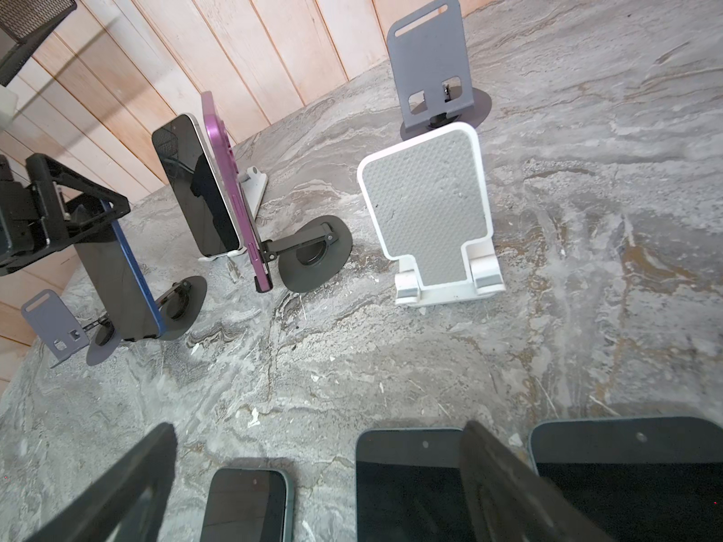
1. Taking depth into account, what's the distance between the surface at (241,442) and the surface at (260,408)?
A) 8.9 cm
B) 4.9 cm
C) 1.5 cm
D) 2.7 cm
D
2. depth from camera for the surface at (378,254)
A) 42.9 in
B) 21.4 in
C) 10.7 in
C
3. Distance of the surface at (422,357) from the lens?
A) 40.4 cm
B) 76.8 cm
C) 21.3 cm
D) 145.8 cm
C
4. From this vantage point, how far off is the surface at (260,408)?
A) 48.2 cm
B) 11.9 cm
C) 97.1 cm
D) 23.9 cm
D
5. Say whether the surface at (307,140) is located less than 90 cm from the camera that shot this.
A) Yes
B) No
A
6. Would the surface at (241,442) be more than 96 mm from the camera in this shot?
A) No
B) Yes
B
